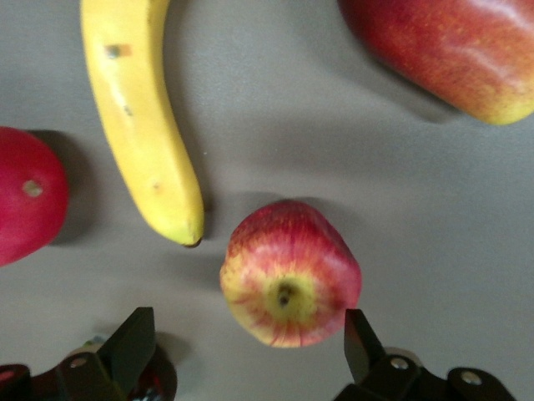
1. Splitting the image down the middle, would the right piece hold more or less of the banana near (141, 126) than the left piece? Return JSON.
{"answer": "less"}
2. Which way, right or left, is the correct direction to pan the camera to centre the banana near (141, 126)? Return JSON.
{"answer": "left"}
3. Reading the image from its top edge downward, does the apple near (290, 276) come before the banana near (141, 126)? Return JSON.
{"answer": "no"}
